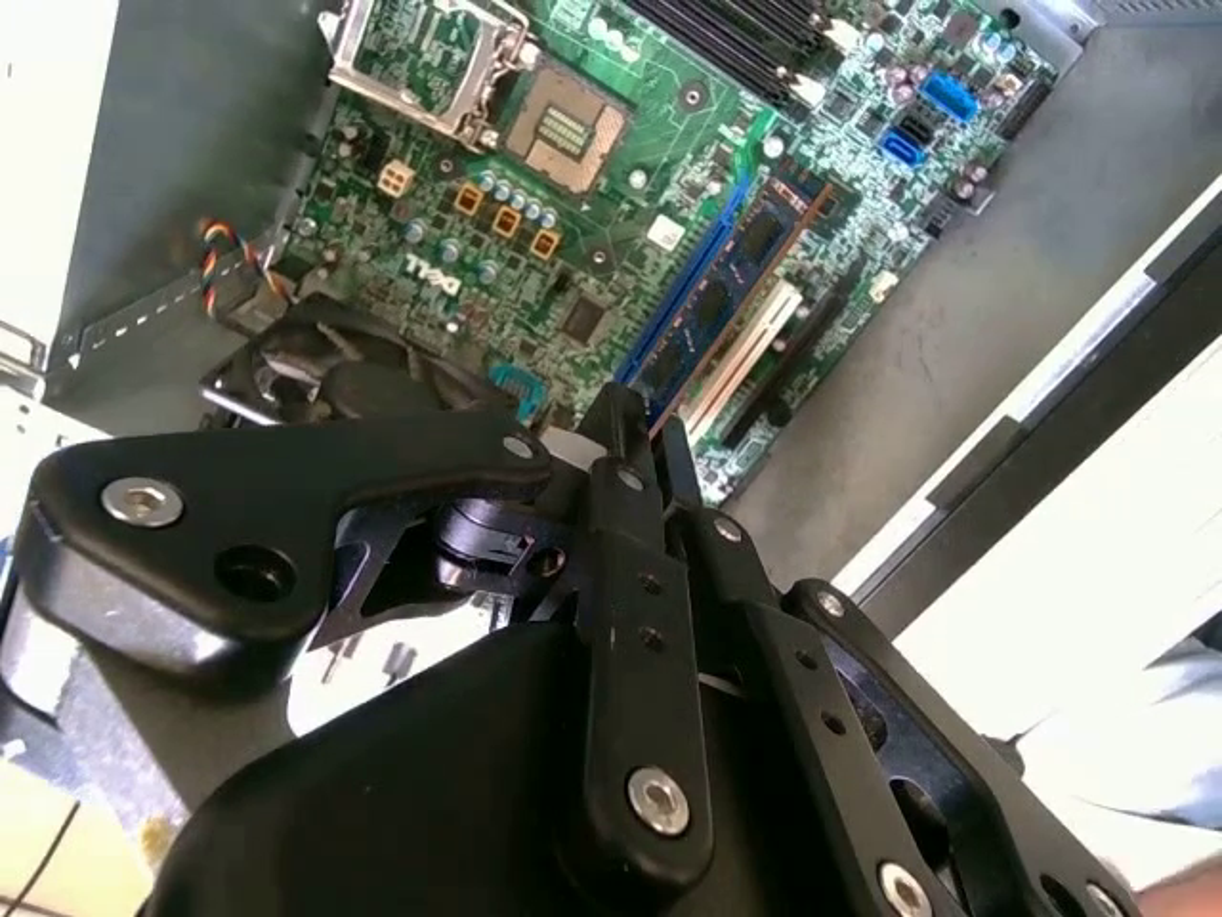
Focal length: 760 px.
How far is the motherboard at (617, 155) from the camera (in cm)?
30.2
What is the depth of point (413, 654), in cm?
45.7
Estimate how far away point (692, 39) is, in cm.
28.7
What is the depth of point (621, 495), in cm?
11.6
